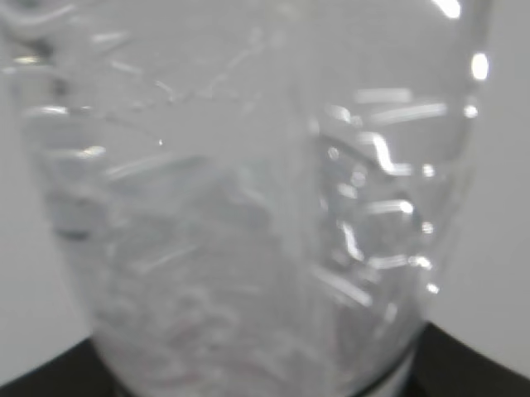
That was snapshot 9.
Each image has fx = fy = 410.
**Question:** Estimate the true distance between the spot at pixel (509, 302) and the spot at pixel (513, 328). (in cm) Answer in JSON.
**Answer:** {"result_cm": 1.3}

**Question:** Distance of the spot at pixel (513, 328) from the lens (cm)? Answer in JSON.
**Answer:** {"result_cm": 22.2}

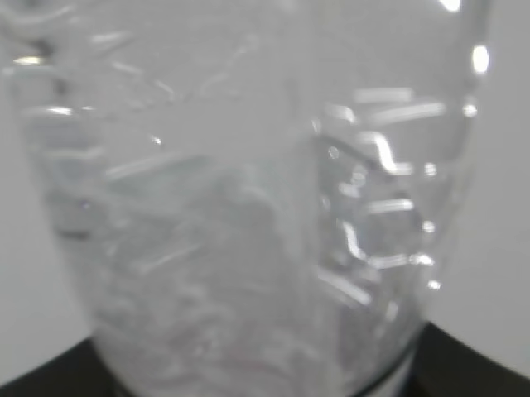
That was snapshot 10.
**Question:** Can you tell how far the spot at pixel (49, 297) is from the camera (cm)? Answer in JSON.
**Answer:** {"result_cm": 33.5}

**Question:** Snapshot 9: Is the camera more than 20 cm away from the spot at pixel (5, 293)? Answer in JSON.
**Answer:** {"result": true}

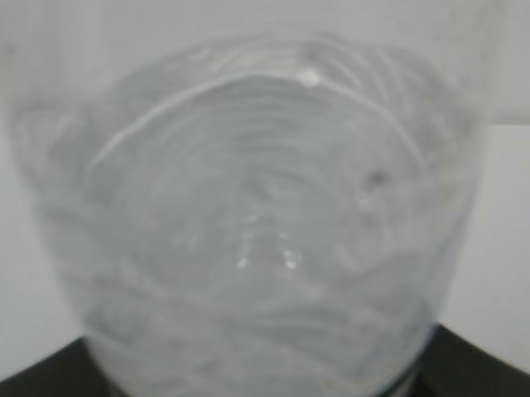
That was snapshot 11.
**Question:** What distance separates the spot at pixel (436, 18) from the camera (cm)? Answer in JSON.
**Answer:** {"result_cm": 28.7}

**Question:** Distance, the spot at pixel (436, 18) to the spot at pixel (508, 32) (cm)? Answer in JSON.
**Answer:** {"result_cm": 4.8}

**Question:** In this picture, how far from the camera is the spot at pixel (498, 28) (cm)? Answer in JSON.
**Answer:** {"result_cm": 27.8}

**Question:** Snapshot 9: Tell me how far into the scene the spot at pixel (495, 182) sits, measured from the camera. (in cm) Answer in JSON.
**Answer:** {"result_cm": 24.6}

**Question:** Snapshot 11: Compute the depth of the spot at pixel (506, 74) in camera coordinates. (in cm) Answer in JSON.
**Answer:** {"result_cm": 29.5}

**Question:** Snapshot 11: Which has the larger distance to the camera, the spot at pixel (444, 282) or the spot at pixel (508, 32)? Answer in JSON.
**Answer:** {"result": "spot at pixel (508, 32)"}

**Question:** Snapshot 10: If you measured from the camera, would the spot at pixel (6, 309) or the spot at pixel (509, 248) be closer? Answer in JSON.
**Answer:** {"result": "spot at pixel (509, 248)"}

